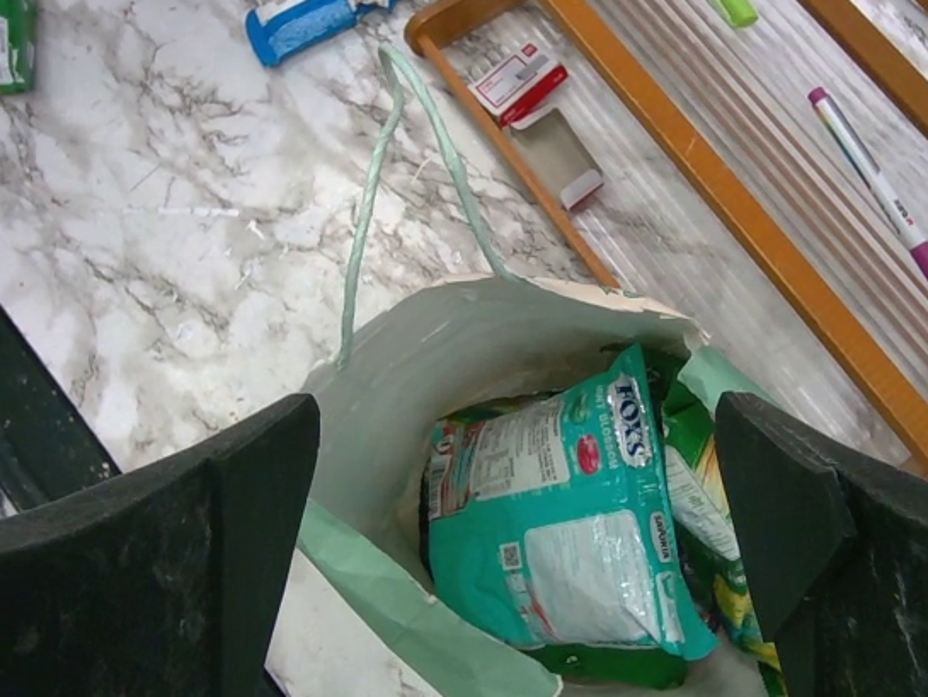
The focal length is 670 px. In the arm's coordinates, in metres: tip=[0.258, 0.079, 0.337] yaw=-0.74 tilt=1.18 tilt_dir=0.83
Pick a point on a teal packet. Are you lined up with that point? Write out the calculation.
Teal packet: at (550, 522)
Where the gripper would land if lowered straight down: (528, 470)
Error right in the image ≈ 0.010 m
Error up in the image ≈ -0.025 m
Image right, in the arm's axes = (cos(yaw), sin(yaw)) = (cos(-0.74), sin(-0.74)) = (0.738, -0.674)
Image up, in the arm's axes = (-sin(yaw), cos(yaw)) = (0.674, 0.738)
Move = error right · image right + error up · image up = 0.010 · (0.738, -0.674) + (-0.025) · (0.674, 0.738) = (-0.009, -0.025) m
Target = tip + move = (0.258, 0.079) + (-0.009, -0.025) = (0.249, 0.054) m
Length of the move = √((-0.009)² + (-0.025)²) = 0.027 m
Lined up (within 0.02 m)? 0.027 ≥ 0.02, so no
